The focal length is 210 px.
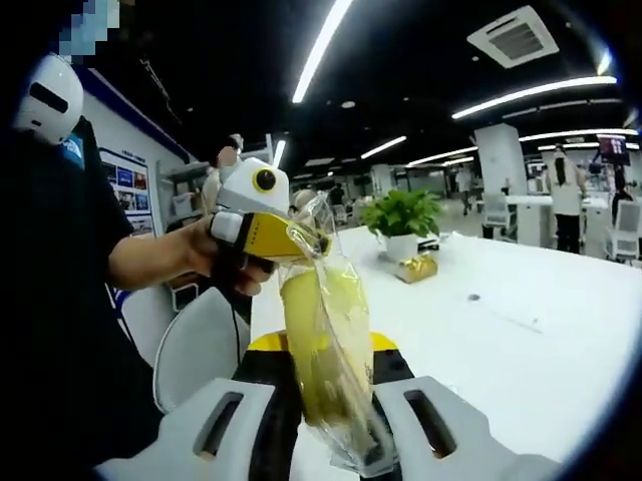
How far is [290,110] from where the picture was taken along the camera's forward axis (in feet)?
9.881

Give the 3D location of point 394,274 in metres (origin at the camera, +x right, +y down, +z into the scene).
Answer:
(0.279, 0.145, 0.787)

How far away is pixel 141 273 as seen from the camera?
199 mm

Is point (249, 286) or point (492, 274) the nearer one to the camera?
point (249, 286)

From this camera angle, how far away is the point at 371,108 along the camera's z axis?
3.200m

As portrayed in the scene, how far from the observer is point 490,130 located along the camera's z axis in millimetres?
3469

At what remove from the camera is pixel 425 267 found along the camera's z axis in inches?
26.69

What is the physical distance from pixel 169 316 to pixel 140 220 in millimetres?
1113

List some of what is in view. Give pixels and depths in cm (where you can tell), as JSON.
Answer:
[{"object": "clear plastic bag", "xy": [346, 331]}, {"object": "white chair", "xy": [202, 351], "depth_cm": 33.1}, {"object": "white table", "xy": [523, 331]}, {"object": "yellow silicone block", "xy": [305, 341]}, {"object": "small gold packet", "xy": [416, 268], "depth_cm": 67.3}, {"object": "potted plant", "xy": [401, 215], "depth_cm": 81.3}]

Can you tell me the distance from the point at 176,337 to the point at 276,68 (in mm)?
2735

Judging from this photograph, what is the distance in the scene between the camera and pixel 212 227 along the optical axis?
0.490ft

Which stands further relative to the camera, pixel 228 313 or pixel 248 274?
pixel 228 313

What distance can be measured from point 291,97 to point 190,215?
212.8cm

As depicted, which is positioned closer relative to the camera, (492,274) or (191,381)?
(191,381)

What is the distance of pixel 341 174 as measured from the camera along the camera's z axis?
539.1cm

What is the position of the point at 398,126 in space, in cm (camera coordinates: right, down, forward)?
(162.6, -237.8, 392.9)

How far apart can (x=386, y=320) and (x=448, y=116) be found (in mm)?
4590

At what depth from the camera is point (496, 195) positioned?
2.343 meters
